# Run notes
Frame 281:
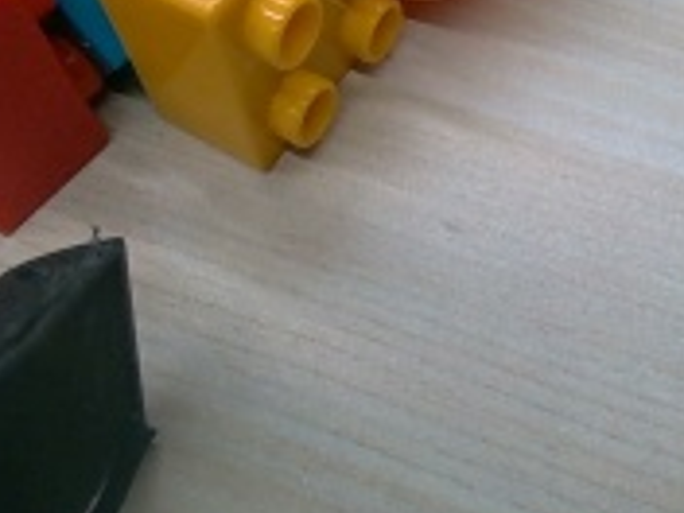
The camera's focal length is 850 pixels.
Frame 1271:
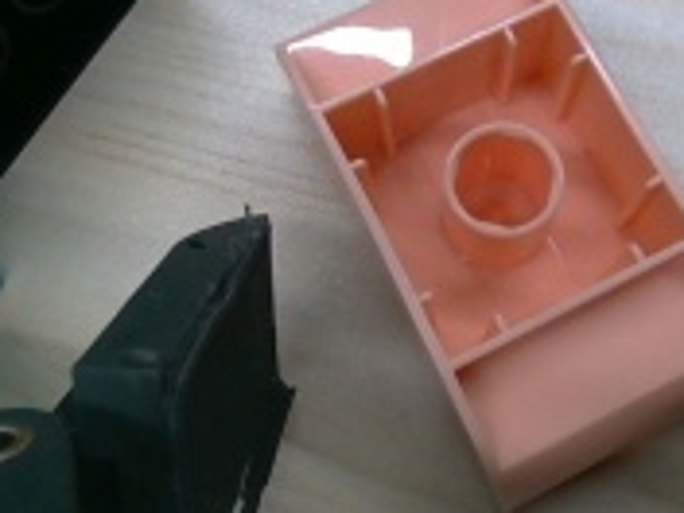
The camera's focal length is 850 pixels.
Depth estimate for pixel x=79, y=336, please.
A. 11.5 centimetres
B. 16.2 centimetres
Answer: A. 11.5 centimetres
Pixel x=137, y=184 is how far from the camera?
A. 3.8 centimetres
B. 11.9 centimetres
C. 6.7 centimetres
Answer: B. 11.9 centimetres
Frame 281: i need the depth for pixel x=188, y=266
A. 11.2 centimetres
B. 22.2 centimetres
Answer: A. 11.2 centimetres
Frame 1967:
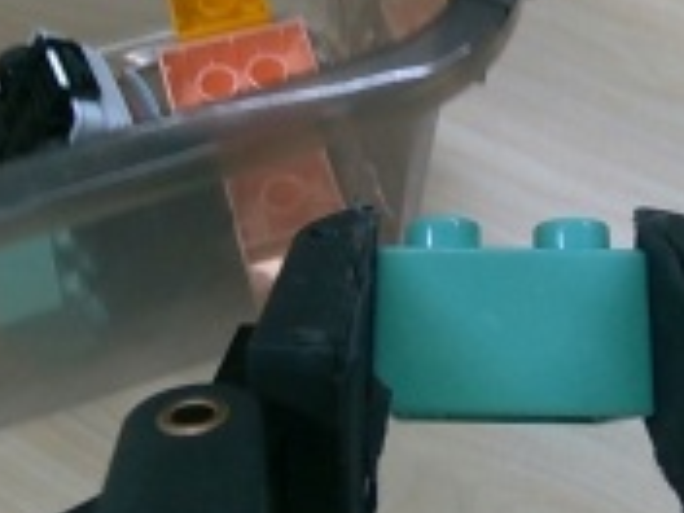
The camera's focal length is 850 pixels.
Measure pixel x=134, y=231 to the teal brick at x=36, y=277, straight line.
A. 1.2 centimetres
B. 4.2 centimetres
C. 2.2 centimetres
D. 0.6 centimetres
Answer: C. 2.2 centimetres
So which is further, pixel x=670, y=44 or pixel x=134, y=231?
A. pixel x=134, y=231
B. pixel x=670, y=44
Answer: B. pixel x=670, y=44
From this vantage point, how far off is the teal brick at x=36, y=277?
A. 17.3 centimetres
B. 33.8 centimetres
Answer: A. 17.3 centimetres
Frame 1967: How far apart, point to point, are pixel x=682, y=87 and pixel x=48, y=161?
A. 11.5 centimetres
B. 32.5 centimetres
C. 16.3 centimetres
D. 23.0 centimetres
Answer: D. 23.0 centimetres
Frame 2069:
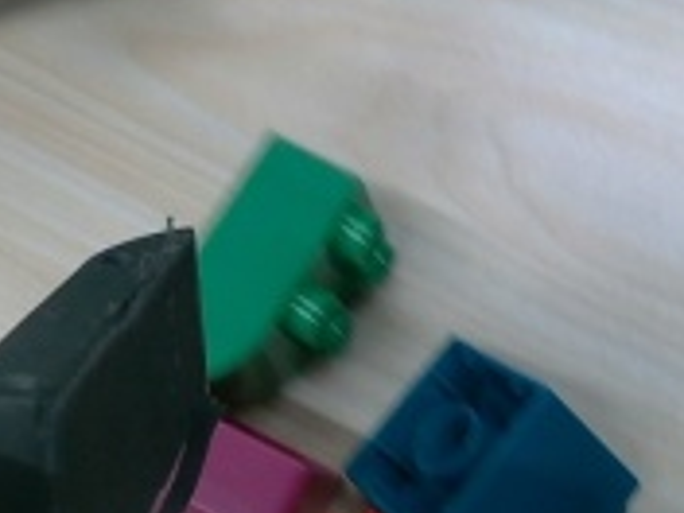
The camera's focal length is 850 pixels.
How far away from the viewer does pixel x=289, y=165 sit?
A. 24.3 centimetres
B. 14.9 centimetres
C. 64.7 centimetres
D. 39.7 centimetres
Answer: B. 14.9 centimetres
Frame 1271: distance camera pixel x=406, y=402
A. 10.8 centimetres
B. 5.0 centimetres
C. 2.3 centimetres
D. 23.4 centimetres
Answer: A. 10.8 centimetres
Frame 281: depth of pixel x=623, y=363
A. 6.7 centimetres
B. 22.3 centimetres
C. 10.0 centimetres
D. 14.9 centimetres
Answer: C. 10.0 centimetres
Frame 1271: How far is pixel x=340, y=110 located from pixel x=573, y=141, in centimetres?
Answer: 2.9 centimetres
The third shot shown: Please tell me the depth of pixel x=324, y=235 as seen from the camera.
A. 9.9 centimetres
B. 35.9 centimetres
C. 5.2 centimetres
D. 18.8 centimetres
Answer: A. 9.9 centimetres
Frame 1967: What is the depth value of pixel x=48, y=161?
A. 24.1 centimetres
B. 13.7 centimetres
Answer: B. 13.7 centimetres
